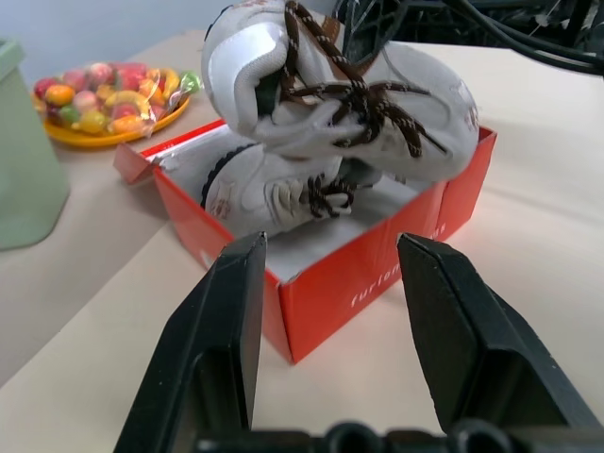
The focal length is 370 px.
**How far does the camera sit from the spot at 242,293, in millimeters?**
70 mm

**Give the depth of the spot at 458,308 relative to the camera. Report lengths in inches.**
2.6 in

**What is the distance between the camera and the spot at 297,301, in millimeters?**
191 mm

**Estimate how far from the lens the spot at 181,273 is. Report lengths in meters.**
0.282 m

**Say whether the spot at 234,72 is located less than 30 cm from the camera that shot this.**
yes

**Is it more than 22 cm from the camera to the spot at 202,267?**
yes

